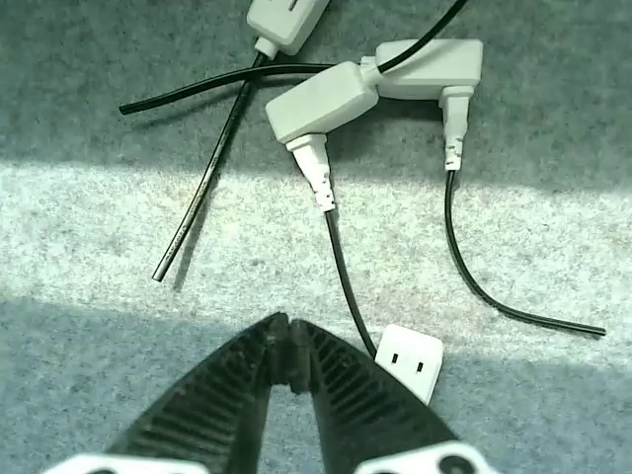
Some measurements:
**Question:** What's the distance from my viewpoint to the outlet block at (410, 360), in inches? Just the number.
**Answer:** 9.0

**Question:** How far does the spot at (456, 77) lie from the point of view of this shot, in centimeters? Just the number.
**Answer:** 20.6

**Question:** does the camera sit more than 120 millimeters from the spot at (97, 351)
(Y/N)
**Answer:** Y

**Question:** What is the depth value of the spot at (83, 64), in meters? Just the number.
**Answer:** 0.254

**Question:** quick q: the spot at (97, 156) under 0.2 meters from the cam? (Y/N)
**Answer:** N

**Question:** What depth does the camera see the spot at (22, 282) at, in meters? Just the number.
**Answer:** 0.258

